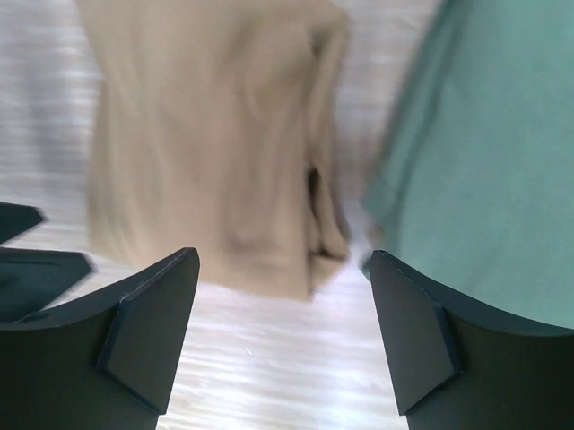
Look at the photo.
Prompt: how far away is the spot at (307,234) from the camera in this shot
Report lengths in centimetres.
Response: The camera is 21.0 centimetres from the spot at (307,234).

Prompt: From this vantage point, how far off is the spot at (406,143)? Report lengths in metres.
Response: 0.180 metres, roughly.

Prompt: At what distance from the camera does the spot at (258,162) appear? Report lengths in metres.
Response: I'd say 0.193 metres.

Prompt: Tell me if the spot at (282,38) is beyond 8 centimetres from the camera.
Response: yes

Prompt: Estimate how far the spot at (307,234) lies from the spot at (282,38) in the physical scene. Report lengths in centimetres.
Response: About 10.6 centimetres apart.

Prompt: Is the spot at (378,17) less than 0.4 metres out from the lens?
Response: yes

